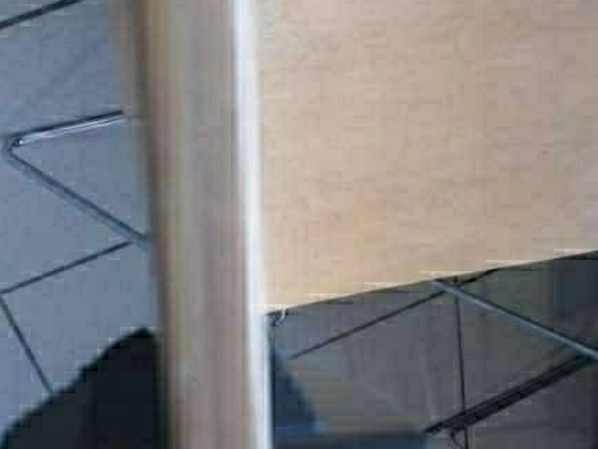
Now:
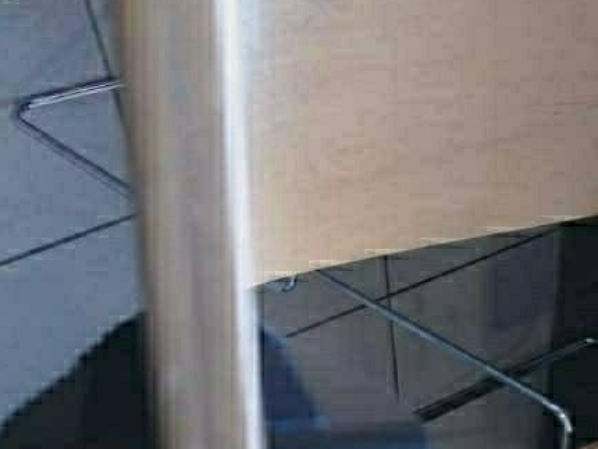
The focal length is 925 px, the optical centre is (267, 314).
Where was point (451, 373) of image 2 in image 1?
[518, 361]
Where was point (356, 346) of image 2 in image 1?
[425, 335]
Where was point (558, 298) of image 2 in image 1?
out of view
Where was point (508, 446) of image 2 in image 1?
[574, 437]
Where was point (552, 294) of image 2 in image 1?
out of view
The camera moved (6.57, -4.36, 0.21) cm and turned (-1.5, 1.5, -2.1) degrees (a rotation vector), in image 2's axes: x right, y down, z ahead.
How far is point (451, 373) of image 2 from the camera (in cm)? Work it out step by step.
In image 1: (518, 361)
Lens distortion: small
With the camera's turn undone = (518, 361) rotated by (1.5, -1.5, 2.1) degrees = (490, 345)
Disparity in x = 490 - 451 = 39 px
Pixels from centre = 490 - 267 = 223 px
Depth = (focal length * move right - pixels from centre * move ahead) / disparity = (925 * 6.57 - 223 * 0.21) / 39 = (6077.25 - 46.83) / 39 = 6030.42 / 39 = 154.6 cm
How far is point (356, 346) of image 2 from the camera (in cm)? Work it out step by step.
In image 1: (425, 335)
Lens distortion: small
With the camera's turn undone = (425, 335) rotated by (1.5, -1.5, 2.1) degrees = (400, 316)
Disparity in x = 400 - 356 = 44 px
Pixels from centre = 400 - 267 = 133 px
Depth = (focal length * move right - pixels from centre * move ahead) / disparity = (925 * 6.57 - 133 * 0.21) / 44 = (6077.25 - 27.93) / 44 = 6049.32 / 44 = 137.5 cm
